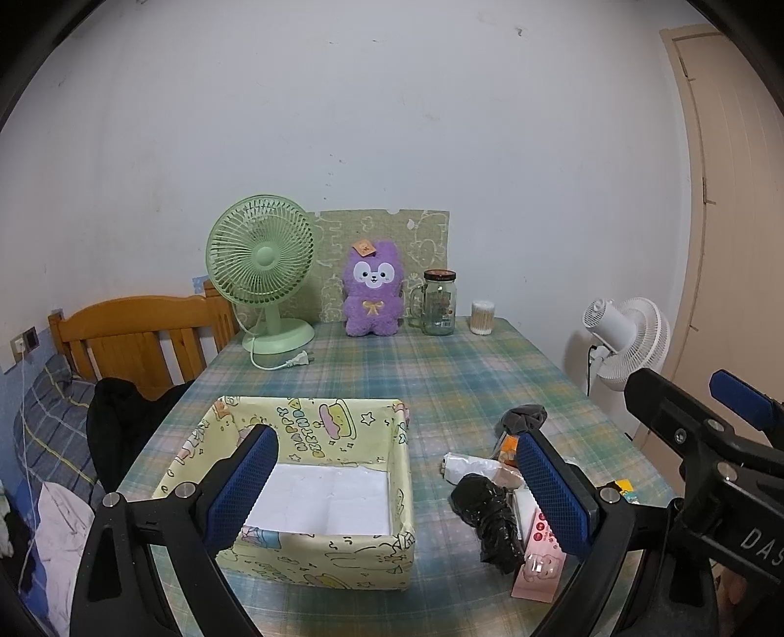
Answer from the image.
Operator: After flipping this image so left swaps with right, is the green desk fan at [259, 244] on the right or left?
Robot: right
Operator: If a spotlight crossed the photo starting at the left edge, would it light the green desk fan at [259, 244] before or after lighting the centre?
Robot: before
